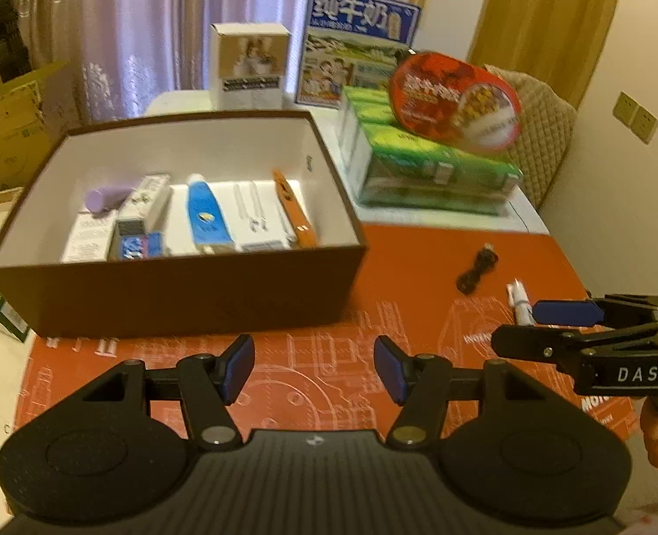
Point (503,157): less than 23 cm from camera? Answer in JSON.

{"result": false}

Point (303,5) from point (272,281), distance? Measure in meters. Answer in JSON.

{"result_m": 1.462}

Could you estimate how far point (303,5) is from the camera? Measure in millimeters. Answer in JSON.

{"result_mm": 1112}

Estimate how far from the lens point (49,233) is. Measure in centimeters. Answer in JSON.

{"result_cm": 28.1}

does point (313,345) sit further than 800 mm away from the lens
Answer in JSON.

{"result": false}

